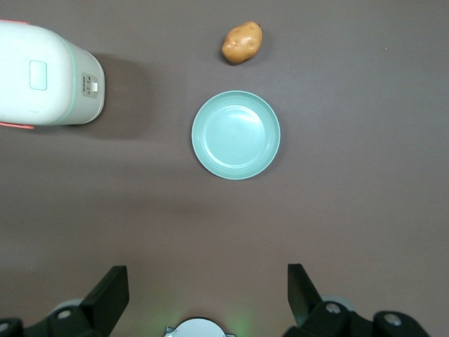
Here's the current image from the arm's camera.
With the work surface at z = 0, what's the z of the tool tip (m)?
Approximately 0.488 m.

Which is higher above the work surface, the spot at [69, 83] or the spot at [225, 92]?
The spot at [69, 83].

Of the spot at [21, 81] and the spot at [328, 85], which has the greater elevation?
The spot at [21, 81].

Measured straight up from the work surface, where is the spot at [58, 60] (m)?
Approximately 0.174 m.

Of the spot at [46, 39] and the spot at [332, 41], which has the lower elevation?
The spot at [332, 41].

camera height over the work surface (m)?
Approximately 0.632 m.

